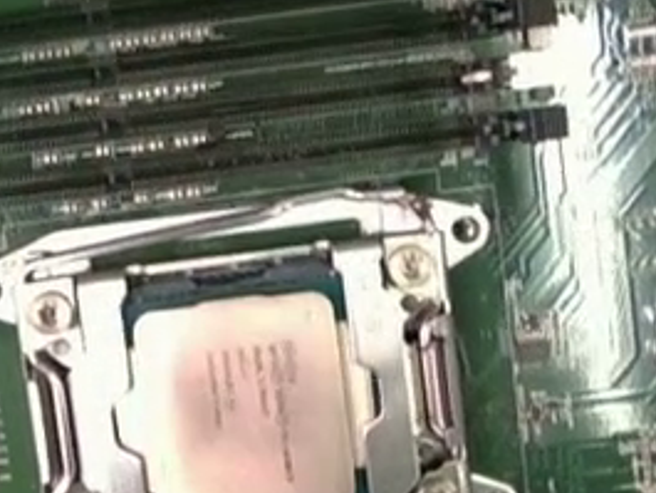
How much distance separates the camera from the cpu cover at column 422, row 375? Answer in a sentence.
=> The cpu cover at column 422, row 375 has a depth from the camera of 7.6 inches.
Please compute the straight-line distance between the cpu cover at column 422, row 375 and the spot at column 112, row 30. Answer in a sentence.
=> The 3D distance between the cpu cover at column 422, row 375 and the spot at column 112, row 30 comes to 3.5 inches.
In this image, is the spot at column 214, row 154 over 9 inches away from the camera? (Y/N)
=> N.
